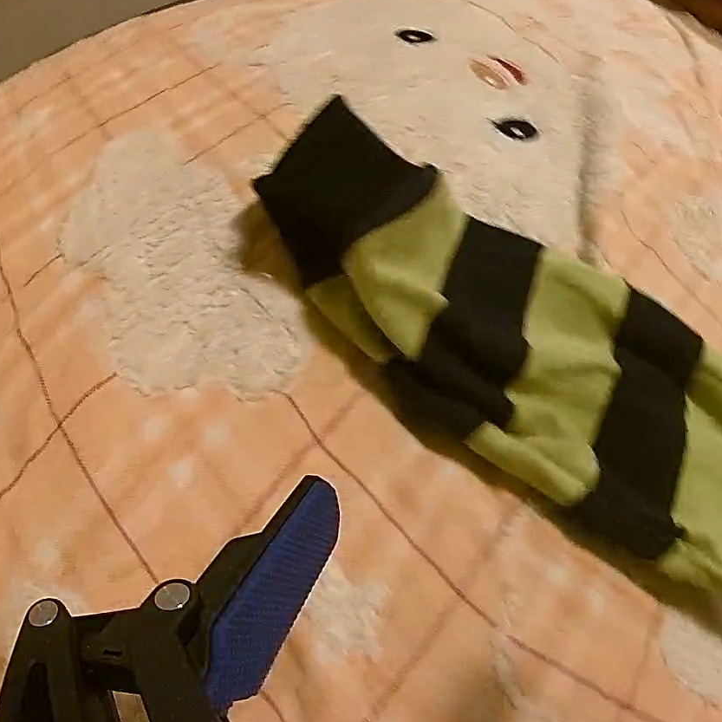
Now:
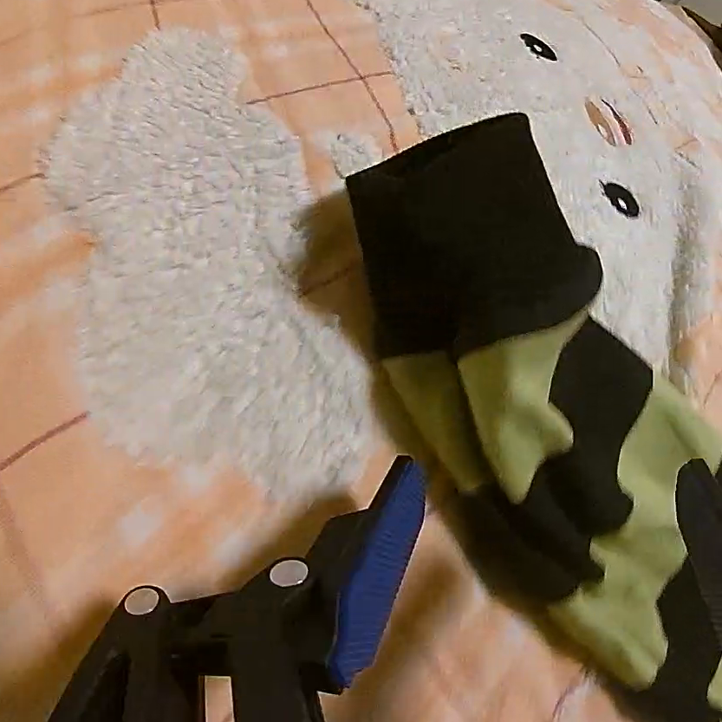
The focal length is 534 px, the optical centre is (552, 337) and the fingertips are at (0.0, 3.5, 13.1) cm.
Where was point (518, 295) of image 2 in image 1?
[360, 210]
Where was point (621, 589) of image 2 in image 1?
[539, 422]
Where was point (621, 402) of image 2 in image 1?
[508, 275]
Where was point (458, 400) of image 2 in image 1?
[355, 301]
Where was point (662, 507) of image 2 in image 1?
[569, 349]
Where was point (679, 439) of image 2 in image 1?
[578, 294]
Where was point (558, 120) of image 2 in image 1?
[437, 86]
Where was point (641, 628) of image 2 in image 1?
[564, 453]
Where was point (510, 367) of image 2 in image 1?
[366, 258]
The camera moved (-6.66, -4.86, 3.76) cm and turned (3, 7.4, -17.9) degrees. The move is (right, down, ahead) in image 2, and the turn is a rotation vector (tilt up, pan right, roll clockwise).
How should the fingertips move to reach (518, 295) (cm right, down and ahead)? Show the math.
Match in image 1: (360, 210)
Lens distortion: too large to triangulate
Depth ~ 13.8 cm
Right of the camera = (x - centre x) * depth / focal length = (518 - 552) * 13.8 / 534 = -0.9 cm
Down from the camera = (y - centre y) * depth / focal length = (295 - 337) * 13.8 / 534 = -1.1 cm
From the fingertips = (right, down, depth) - fingertips = (-0.9, -1.1, 13.8) - (0.0, 3.5, 13.1) = (-0.9, -4.6, 0.7) cm
Between the fingers? no
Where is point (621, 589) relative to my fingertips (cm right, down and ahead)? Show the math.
Match in image 1: (539, 422)
Lens distortion: large, but it mostly cancels out here
Corrected for the turn = (539, 422) rotated by (-3, -7.4, 17.9) degrees = (439, 433)
Disparity in x = 439 - 621 = -182 px
Pixels from centre = 439 - 552 = -113 px
Depth = (focal length * move right - pixels from centre * move ahead) / disparity = (534 * (-6.66) - (-113) * 3.76) / (-182) = (-3556.44 - (-424.88)) / (-182) = -3131.56 / (-182) = 17.2 cm
Right of the camera ~ 2.5 cm
Down from the camera ~ 8.8 cm
From the fingertips = (right, down, depth) - fingertips = (2.5, 8.8, 17.2) - (0.0, 3.5, 13.1) = (2.5, 5.3, 4.1) cm
Between the fingers? no
